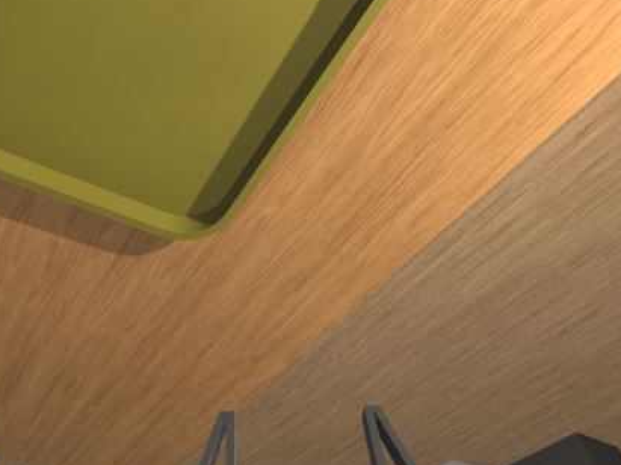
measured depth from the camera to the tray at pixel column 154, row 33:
325 millimeters
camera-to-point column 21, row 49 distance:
315 millimeters
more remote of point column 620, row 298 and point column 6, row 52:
point column 620, row 298
